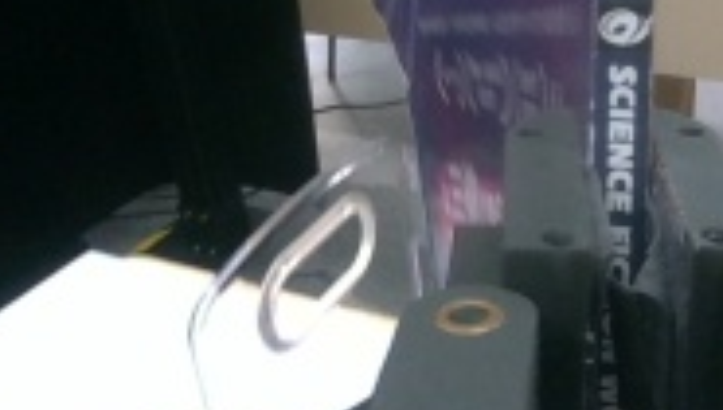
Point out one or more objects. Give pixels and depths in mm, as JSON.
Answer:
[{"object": "book", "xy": [611, 123], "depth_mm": 90}]

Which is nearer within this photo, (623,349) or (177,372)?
(623,349)

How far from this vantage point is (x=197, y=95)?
1616 millimetres

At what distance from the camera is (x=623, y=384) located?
91mm

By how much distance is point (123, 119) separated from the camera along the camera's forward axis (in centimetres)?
171.3

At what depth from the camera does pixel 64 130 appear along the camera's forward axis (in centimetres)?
160.9

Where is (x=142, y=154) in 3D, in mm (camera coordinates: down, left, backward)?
(-105, 418, -1780)

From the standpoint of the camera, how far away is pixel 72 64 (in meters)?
1.582

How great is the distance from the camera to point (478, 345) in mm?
67

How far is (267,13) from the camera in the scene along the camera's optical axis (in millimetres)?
1488

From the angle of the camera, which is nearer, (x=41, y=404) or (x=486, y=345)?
(x=486, y=345)

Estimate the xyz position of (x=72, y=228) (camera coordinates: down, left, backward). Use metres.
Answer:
(0.037, 0.515, -1.695)

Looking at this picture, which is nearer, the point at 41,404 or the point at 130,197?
the point at 41,404

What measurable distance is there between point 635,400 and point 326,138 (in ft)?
7.064

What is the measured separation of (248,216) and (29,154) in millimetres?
408

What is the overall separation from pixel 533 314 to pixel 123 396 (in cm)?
45.6

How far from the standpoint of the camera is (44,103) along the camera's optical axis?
156.3cm

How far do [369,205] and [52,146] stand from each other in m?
1.328
